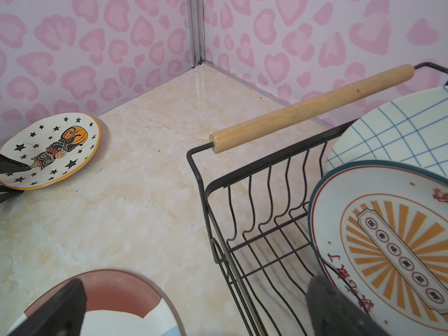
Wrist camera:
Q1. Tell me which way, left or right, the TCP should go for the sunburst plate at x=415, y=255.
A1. right

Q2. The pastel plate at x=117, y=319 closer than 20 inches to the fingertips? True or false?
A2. True.

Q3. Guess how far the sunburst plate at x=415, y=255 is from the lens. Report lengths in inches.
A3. 8.4

